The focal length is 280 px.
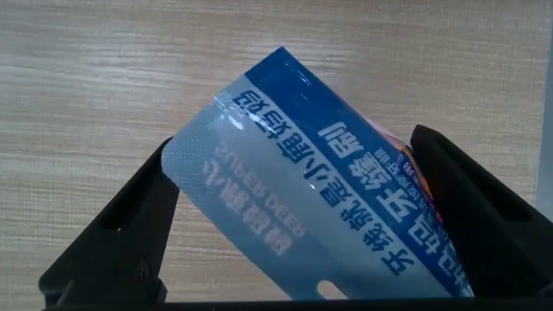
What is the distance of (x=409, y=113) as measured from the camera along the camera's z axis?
0.775 ft

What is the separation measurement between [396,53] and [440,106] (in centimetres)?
5.8

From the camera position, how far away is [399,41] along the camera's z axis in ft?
0.762

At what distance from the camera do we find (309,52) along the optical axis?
23.1 cm

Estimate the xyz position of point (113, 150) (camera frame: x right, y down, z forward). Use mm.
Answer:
(-133, -3, 233)

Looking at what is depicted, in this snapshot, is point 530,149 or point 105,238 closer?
point 105,238

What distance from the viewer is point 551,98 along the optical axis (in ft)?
0.774

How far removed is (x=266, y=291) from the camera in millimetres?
239

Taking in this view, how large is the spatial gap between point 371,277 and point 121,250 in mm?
67

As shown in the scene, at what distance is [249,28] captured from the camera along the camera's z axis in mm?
229

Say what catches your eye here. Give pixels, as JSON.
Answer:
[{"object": "pouch", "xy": [328, 173]}]

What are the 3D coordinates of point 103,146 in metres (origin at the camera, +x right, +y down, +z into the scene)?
(-0.141, -0.007, 0.232)

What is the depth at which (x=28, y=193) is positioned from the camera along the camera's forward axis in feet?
0.766

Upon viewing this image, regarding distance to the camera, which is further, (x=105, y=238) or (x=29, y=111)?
(x=29, y=111)

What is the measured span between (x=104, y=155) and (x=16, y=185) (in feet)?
0.252

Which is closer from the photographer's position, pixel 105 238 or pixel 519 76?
pixel 105 238

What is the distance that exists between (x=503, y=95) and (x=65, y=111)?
364 millimetres

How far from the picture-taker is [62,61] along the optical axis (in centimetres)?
22.8
